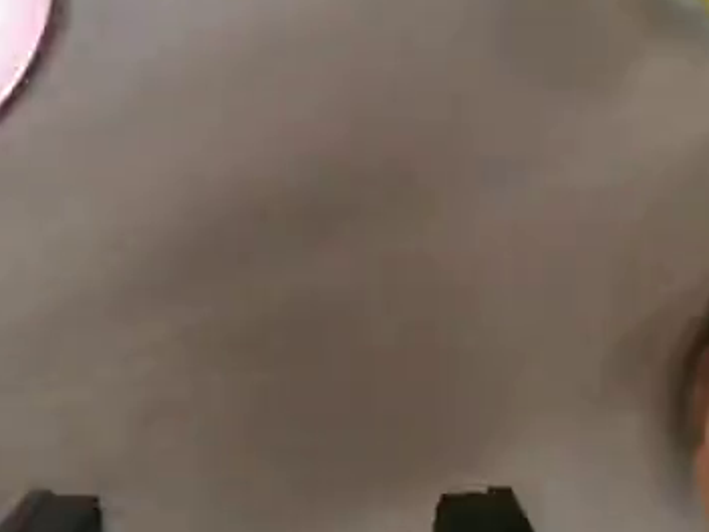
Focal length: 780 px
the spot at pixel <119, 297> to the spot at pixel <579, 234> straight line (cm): 26.6
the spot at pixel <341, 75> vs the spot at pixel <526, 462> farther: spot at pixel <526, 462>
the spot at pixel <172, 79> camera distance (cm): 39.0
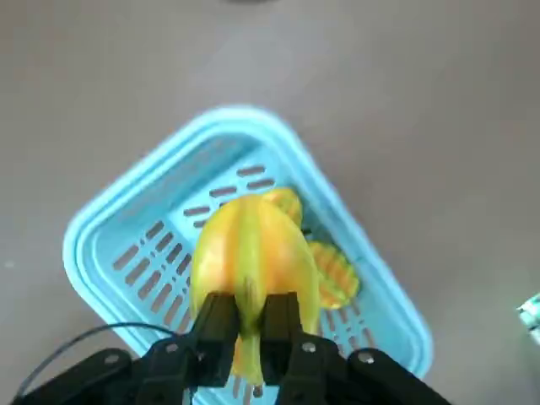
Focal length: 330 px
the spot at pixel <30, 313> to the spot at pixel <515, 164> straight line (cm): 74.0
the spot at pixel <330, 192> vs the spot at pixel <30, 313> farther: spot at pixel <30, 313>
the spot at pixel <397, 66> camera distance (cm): 40.4
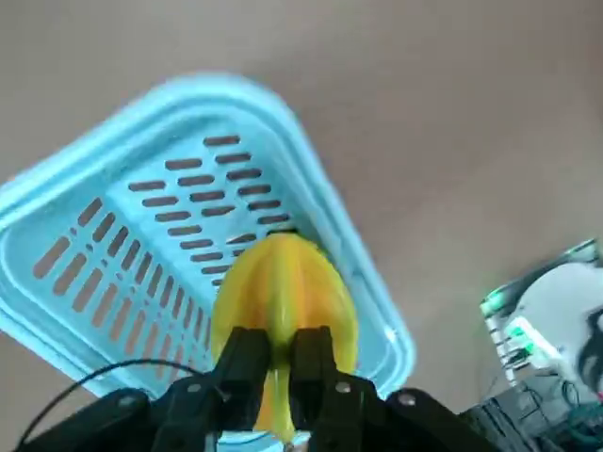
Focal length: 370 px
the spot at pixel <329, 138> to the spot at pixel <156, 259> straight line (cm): 23.7
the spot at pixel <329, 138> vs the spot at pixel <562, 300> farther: spot at pixel <562, 300>
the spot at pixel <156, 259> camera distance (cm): 41.3
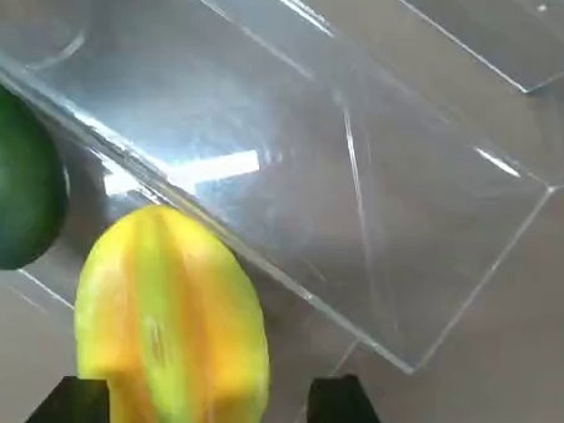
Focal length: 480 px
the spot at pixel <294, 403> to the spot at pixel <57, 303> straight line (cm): 13.6
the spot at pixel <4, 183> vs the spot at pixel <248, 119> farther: spot at pixel <248, 119>
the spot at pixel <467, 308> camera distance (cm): 25.7
